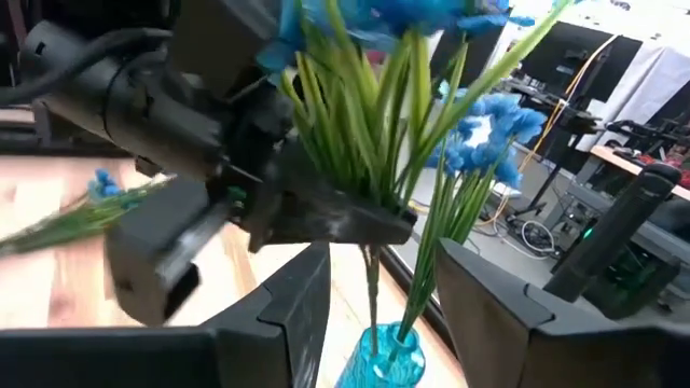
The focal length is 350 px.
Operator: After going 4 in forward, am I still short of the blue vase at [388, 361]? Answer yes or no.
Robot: yes
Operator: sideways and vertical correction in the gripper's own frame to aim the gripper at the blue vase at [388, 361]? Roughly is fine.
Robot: right by 2 cm; down by 18 cm
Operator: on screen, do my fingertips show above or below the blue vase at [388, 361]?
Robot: above
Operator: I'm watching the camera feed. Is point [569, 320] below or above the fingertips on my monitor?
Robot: below
